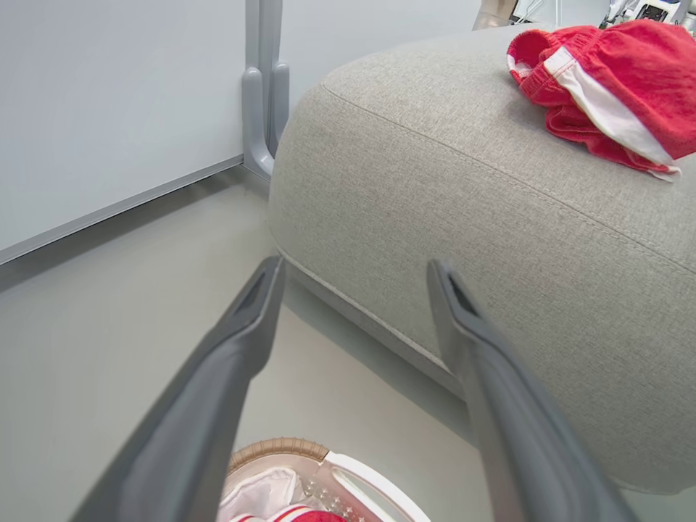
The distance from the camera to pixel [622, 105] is 27.1 centimeters.
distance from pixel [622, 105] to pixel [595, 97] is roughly 2.1 centimeters
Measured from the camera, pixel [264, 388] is 45.9 centimeters away.
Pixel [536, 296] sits 29.8 centimeters from the camera.
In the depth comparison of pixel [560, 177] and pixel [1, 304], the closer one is pixel [560, 177].
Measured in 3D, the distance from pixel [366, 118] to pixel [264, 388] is 34.8 centimeters.
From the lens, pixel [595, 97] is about 27.6 centimeters away.
